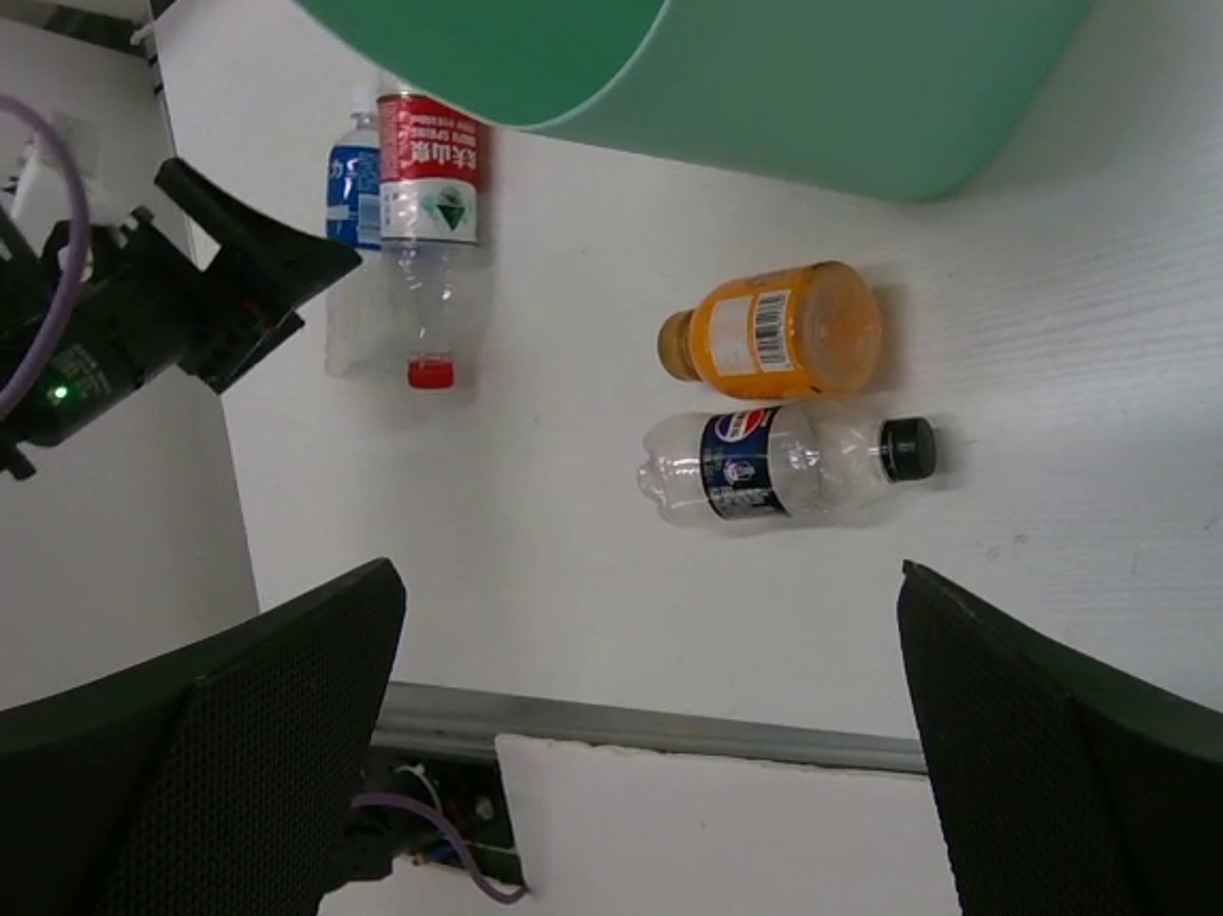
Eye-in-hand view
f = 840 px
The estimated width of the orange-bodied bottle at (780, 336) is 6 centimeters.
